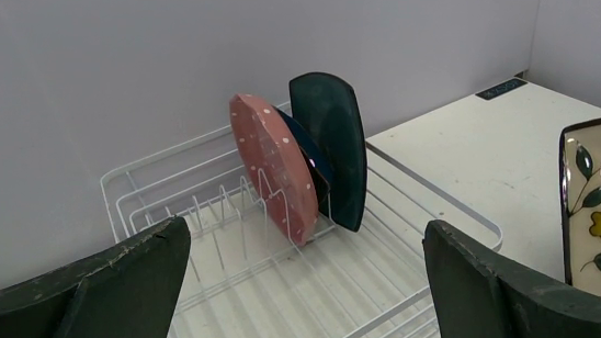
**Which side of the fingers is the round pink plate near (270, 154) on, and how far over in millimeters? No need to be exact. Use a full sentence.**
For the fingers to line up with the round pink plate near (270, 154), the hand should shift 50 millimeters to the left.

**Which side of the fingers is the dish rack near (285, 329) on, and how far over in millimeters? No need to be exact. Use a full sentence.**
For the fingers to line up with the dish rack, the hand should shift 31 millimeters to the left.

**Which side of the fingers is the teal plate near (324, 102) on, and how far over in millimeters? No need to be exact. Use a full sentence.**
For the fingers to line up with the teal plate near (324, 102), the hand should shift 8 millimeters to the right.

**Distance the end effector must still advance to draw level with the dish rack in millimeters? No need to be exact. Use a full sentence.**
The forward offset of the dish rack from the gripper's fingertips along the gripper's pointing direction is 85 millimeters.

